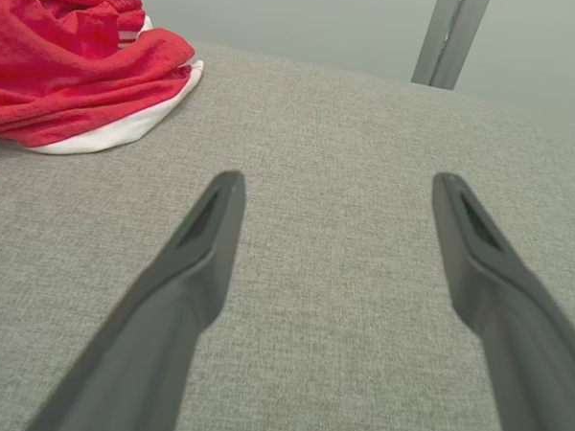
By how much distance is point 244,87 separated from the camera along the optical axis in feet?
1.21

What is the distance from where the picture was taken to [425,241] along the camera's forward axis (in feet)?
0.85

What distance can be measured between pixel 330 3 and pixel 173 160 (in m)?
0.49

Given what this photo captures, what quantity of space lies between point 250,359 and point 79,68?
0.19 meters

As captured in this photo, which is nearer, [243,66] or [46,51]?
[46,51]

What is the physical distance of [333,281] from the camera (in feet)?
0.77

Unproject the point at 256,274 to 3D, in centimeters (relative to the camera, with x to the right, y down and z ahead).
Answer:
(-1.5, 2.8, 23.1)

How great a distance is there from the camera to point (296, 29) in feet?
2.27

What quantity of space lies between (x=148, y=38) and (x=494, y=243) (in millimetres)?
301

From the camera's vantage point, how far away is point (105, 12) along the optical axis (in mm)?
309

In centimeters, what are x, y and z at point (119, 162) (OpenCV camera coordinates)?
(-9.7, -3.1, 27.6)

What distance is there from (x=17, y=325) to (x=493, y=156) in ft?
1.02

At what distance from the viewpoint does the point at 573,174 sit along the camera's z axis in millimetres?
338

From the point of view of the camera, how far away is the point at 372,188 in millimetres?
288

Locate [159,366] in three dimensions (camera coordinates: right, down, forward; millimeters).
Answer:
(-18, 22, 71)

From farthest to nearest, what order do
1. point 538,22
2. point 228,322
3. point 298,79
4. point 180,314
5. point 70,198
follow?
1. point 538,22
2. point 298,79
3. point 70,198
4. point 228,322
5. point 180,314

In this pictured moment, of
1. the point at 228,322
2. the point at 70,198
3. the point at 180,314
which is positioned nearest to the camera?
the point at 180,314

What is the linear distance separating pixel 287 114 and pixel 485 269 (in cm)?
27.9

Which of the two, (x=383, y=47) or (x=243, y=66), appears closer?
(x=243, y=66)

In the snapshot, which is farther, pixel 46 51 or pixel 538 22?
pixel 538 22

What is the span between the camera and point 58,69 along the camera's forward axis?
0.871 feet

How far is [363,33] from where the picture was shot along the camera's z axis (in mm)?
689

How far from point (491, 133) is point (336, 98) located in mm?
132
